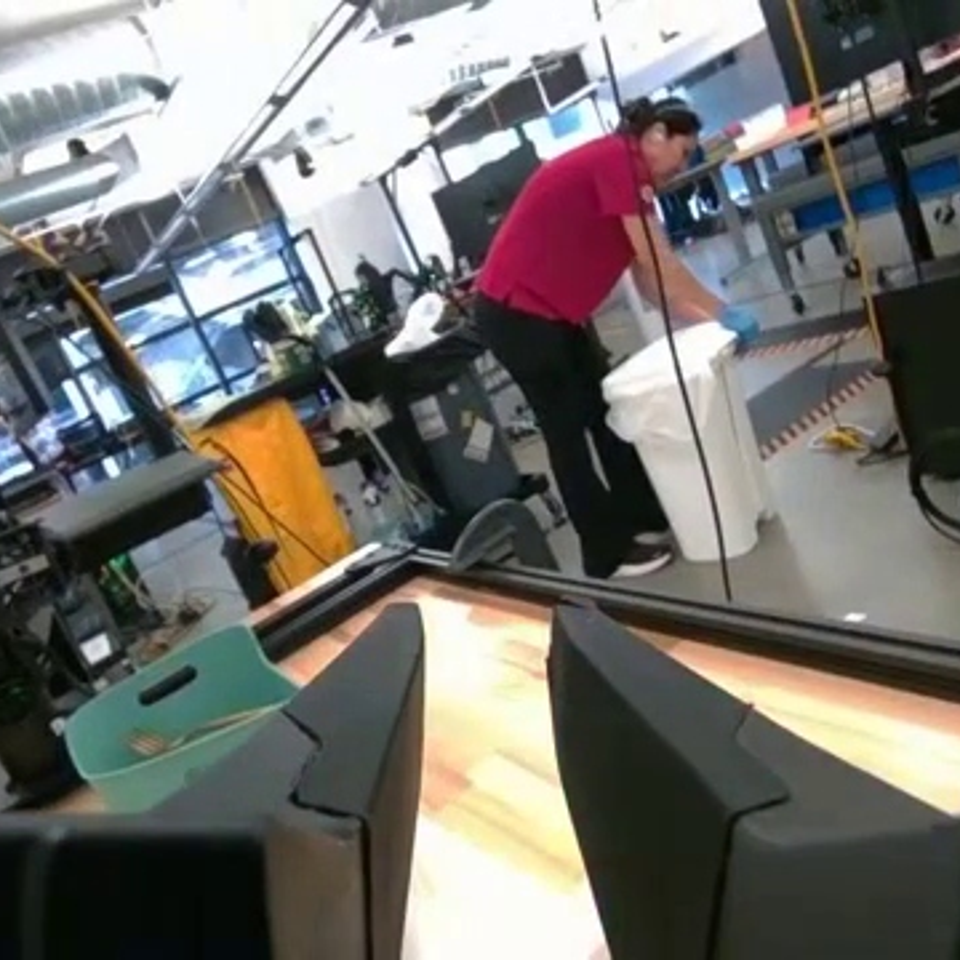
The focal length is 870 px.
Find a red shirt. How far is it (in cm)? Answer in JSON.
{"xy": [564, 252], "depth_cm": 225.2}
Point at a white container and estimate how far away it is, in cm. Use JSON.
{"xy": [641, 388], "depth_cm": 228.4}
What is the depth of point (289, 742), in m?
0.068
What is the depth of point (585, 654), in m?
0.091
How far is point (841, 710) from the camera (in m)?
0.401
